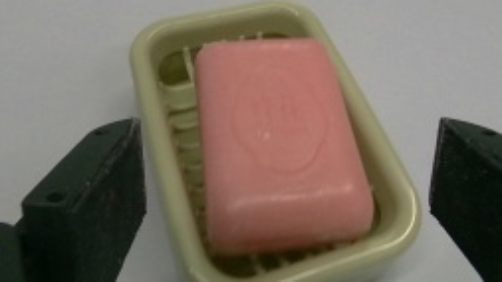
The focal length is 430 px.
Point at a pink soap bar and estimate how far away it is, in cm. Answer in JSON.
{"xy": [286, 191], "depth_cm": 13.4}
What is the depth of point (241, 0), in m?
0.24
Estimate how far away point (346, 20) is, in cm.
23.8
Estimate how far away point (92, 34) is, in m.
0.22
